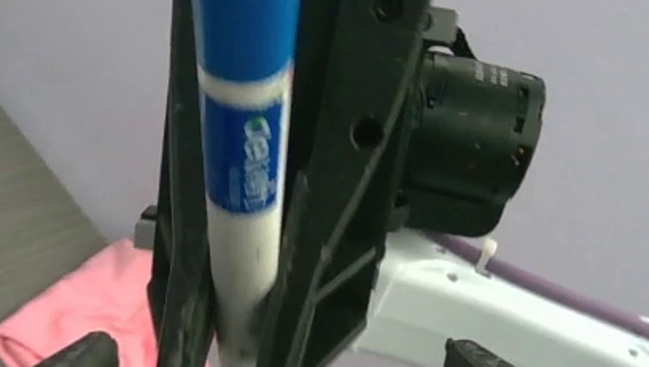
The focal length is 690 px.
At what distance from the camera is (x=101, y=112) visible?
2.599ft

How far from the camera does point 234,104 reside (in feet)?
0.370

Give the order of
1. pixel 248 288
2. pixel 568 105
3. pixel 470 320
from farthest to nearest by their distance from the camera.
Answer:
pixel 568 105 → pixel 470 320 → pixel 248 288

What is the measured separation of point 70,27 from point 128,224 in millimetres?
231

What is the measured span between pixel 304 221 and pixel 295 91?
0.045m

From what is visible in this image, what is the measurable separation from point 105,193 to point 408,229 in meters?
0.566

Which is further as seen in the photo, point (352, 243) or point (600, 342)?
point (600, 342)

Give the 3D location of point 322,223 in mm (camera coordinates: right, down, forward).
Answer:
(-1, 9, 160)

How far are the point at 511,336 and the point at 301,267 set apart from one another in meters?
0.184

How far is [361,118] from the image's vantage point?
0.173 metres

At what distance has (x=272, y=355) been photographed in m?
0.142

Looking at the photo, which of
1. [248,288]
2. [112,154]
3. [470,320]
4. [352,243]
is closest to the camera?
[248,288]

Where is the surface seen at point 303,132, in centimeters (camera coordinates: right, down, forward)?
(-0.6, -1.3, 19.0)

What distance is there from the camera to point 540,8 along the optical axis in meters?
0.650

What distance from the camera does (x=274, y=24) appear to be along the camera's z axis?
10.4 cm

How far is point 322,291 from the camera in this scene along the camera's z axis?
168 millimetres

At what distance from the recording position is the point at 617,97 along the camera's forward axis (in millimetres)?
642

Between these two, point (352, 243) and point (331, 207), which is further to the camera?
point (352, 243)

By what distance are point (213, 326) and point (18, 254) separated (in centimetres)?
56.5

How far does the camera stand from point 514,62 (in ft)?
2.167

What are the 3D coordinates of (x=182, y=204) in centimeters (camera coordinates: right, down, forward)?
(-3.4, 0.5, 16.1)

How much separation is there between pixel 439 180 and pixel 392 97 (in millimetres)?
110
